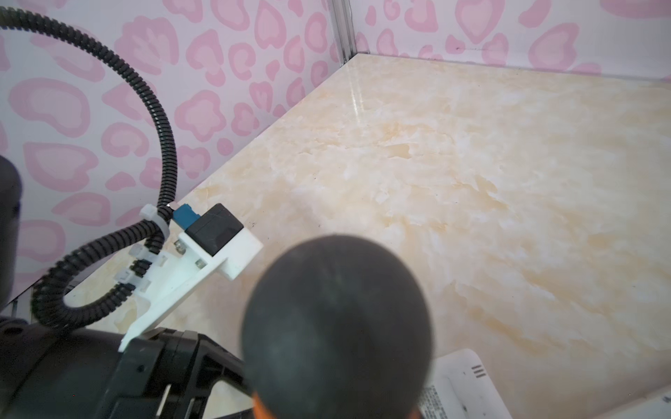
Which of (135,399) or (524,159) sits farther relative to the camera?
(524,159)

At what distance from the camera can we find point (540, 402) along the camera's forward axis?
156 millimetres

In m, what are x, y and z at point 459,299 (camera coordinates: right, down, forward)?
(0.109, 0.072, 0.204)

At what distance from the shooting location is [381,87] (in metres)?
0.433

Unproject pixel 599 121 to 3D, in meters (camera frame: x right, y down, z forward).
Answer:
(0.304, -0.096, 0.268)

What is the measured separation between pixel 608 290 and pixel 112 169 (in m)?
0.627

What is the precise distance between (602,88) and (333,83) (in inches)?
16.02

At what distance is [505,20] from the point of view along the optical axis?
36.3 centimetres

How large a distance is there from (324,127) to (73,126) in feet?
1.213

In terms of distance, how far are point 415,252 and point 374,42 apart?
0.508 meters

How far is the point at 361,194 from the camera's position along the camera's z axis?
0.301m

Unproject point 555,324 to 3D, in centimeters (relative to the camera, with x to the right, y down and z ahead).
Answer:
(16.8, 8.0, 17.7)

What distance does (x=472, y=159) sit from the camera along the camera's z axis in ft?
0.937

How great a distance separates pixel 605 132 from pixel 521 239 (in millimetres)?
169

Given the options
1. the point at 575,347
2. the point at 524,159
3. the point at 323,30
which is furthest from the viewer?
the point at 323,30

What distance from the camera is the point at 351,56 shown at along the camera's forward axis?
593mm

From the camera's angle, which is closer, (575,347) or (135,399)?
(135,399)

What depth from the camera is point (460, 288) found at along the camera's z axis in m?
0.209

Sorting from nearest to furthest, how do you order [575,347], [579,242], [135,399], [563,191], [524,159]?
[135,399] → [575,347] → [579,242] → [563,191] → [524,159]

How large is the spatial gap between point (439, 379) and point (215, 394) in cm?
19.3

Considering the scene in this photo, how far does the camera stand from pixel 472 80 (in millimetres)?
373

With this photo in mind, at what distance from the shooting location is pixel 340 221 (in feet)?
0.936
